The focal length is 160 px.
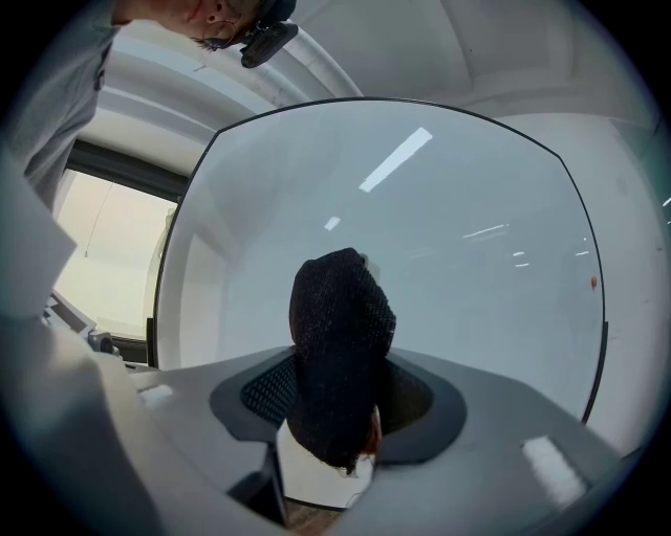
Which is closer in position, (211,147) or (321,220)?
(321,220)

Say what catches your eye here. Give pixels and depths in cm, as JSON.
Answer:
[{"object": "black eraser", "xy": [341, 344], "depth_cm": 8.0}]

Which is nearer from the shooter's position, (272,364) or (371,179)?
(272,364)

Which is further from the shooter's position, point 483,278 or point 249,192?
point 249,192

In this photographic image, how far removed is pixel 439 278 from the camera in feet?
0.583

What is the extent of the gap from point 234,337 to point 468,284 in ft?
1.076

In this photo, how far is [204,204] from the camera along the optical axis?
0.266 metres

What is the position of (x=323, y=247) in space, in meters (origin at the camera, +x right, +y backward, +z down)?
(-0.017, -0.206, -0.026)

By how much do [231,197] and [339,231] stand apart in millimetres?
225

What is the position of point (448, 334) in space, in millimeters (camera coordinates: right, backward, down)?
(136, -162, 82)

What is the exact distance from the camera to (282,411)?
69 millimetres

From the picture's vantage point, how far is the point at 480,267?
0.173 m

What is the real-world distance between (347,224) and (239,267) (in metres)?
0.171

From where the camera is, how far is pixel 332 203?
22.0 cm

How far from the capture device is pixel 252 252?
8.65 inches

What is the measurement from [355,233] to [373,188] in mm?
79

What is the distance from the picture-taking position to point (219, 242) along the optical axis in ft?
0.772

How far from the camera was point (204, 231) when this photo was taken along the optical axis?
24.8 cm
